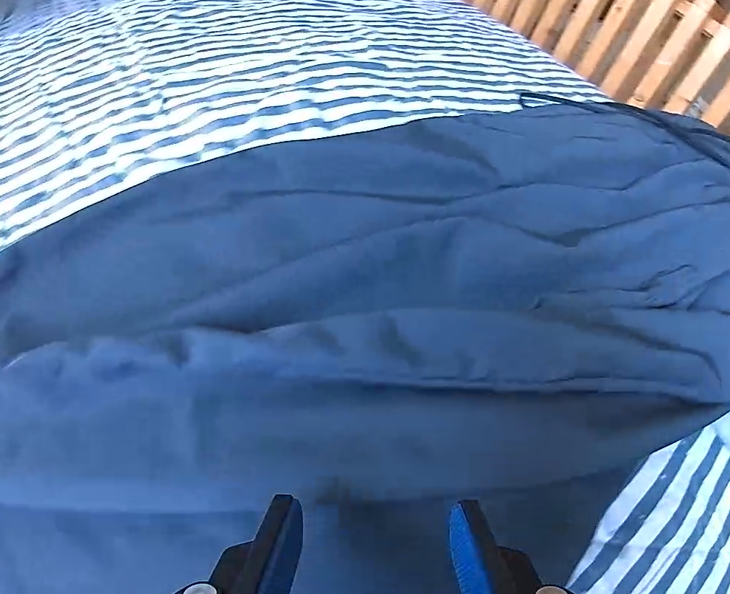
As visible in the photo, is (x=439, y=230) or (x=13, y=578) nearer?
(x=13, y=578)

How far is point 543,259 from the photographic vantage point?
25.3cm

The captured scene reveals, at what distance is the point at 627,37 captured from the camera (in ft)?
1.78

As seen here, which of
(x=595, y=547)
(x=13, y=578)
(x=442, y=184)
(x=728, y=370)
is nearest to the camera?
(x=13, y=578)

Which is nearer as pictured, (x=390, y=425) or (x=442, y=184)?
(x=390, y=425)

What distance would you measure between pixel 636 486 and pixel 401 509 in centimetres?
13.6

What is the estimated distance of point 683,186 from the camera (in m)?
0.27

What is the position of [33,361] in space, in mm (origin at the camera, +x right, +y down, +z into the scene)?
(-141, 20, 153)

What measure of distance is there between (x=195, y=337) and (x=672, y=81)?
724 millimetres

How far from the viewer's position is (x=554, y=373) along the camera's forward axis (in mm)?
202

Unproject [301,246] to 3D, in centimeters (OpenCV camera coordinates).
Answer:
(-3.3, -2.7, 23.8)

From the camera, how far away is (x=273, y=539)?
0.274 feet

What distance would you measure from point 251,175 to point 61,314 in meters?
0.14

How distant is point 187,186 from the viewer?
0.25 meters

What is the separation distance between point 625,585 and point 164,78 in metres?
0.48

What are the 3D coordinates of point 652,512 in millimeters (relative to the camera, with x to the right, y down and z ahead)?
(155, 108, 185)

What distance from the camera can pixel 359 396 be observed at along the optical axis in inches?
7.22

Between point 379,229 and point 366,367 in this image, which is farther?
point 379,229

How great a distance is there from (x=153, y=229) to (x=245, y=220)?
52mm

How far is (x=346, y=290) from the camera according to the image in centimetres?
22.5

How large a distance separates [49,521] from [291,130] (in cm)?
28.0

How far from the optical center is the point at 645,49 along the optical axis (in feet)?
1.72

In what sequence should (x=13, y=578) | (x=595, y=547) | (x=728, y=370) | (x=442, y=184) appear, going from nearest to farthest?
(x=13, y=578) < (x=595, y=547) < (x=728, y=370) < (x=442, y=184)
